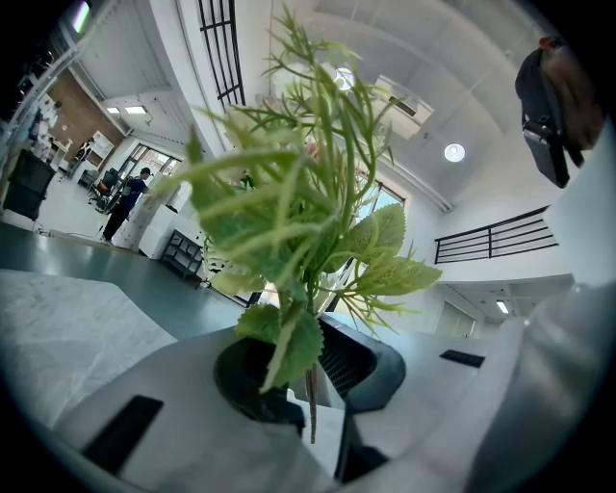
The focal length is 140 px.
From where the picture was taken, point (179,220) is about 7.9 feet away.
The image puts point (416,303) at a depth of 10.5 feet.
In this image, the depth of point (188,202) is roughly 8.2 feet.
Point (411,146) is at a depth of 11.1 feet.
